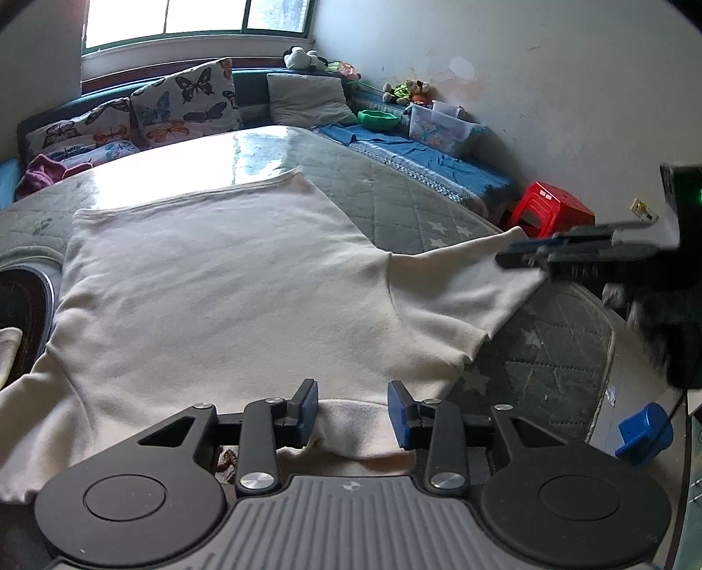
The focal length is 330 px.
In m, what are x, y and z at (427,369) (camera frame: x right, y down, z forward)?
(0.045, 0.037, 0.194)

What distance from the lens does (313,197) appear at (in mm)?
346

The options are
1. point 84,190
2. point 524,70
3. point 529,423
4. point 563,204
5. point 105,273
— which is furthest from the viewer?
point 524,70

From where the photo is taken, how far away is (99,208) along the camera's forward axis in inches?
11.52

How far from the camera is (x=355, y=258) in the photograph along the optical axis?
10.78 inches

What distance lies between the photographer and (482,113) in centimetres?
171.6

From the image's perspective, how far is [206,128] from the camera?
1.462 m

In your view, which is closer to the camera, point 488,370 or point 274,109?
point 488,370

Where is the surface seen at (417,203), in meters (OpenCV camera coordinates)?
(0.084, -0.140, 0.409)

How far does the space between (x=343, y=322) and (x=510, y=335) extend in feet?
0.473

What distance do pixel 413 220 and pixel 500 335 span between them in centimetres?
17.9

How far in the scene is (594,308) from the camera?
0.318m

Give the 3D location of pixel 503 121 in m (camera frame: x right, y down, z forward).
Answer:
(0.940, -1.180, 1.643)

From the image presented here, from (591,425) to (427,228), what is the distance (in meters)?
0.267

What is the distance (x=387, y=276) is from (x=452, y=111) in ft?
6.317

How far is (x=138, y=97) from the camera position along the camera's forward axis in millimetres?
1135

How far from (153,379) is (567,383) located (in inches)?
11.80

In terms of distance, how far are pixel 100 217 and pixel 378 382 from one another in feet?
1.068

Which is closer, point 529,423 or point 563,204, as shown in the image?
point 529,423

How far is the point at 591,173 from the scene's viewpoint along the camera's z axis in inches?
54.91

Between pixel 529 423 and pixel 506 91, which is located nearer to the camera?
pixel 529 423

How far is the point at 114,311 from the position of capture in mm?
188

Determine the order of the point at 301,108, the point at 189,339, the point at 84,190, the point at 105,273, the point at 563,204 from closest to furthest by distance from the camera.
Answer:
the point at 189,339 → the point at 105,273 → the point at 84,190 → the point at 563,204 → the point at 301,108
